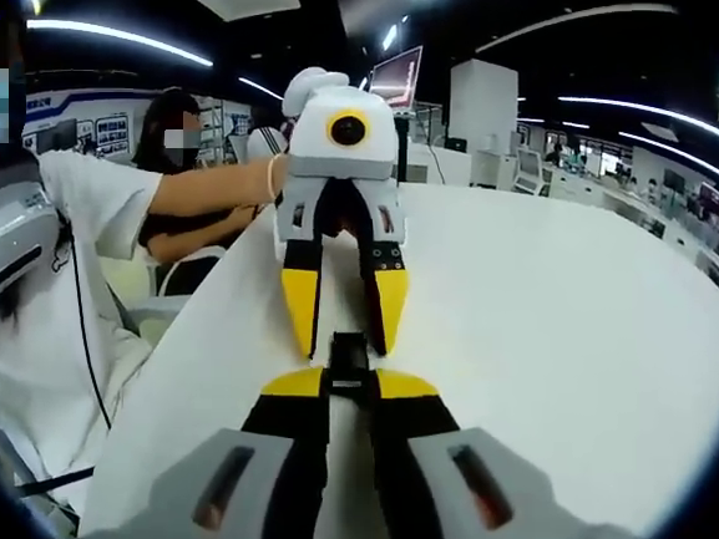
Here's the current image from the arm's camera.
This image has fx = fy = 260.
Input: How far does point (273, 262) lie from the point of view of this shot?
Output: 0.249 m.
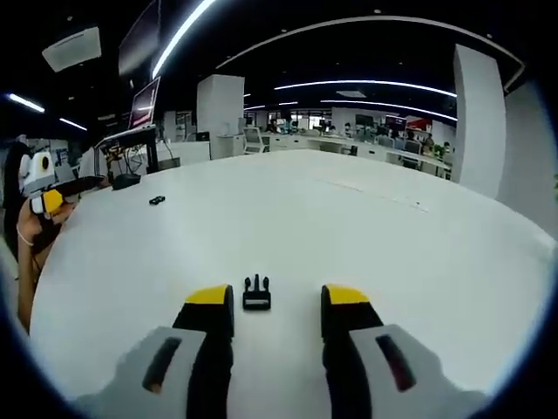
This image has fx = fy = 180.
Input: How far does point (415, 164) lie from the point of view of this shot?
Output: 3.355 m.
